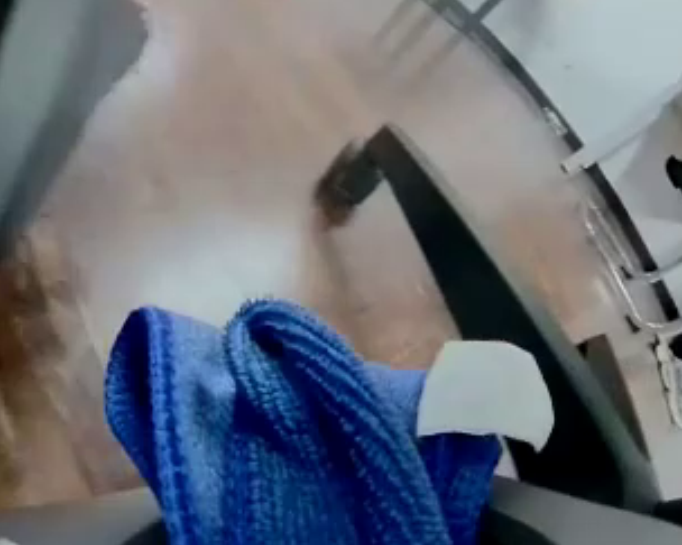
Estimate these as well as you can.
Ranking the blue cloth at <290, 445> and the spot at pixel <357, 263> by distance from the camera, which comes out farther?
It's the spot at pixel <357, 263>.
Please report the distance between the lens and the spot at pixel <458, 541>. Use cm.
Somewhere near 6.3 cm.
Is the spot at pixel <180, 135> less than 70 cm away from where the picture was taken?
yes
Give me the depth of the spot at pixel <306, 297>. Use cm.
Somewhere near 26.6 cm.
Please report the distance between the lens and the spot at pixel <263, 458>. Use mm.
Approximately 68 mm.
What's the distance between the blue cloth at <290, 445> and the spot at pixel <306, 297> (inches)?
They're about 7.8 in apart.
